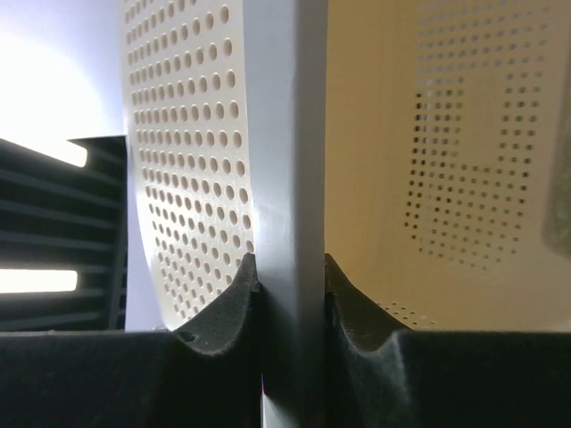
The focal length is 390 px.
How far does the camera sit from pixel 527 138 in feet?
0.65

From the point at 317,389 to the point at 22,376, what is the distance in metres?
0.07

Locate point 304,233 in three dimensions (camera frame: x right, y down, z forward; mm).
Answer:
(4, 4, 86)

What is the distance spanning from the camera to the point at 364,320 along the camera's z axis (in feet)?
0.27

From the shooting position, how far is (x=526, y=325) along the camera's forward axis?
204 mm

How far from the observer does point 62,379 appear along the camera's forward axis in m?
0.03

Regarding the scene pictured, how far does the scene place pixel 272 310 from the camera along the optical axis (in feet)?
0.31

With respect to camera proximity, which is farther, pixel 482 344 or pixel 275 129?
pixel 275 129

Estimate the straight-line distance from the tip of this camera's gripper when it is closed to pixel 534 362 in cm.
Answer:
11.9

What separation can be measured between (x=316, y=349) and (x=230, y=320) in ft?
0.08

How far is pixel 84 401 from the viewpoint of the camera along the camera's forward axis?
3.1 cm

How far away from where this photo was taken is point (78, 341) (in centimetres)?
3.4

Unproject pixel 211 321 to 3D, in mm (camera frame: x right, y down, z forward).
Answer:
(-16, 23, 83)

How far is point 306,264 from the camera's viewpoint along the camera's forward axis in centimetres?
8.8

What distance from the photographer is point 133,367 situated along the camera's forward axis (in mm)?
32

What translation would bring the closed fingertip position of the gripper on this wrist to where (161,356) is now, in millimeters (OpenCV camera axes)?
(-15, -6, -116)

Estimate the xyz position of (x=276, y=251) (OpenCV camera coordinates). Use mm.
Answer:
(-2, 9, 92)

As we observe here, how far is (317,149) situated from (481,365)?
0.192ft

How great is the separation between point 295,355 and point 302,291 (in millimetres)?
17

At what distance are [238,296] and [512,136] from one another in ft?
0.60

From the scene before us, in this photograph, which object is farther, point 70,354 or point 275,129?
point 275,129

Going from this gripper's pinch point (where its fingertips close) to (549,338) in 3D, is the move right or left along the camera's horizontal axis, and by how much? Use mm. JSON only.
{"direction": "right", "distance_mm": 18}

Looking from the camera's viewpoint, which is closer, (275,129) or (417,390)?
(417,390)
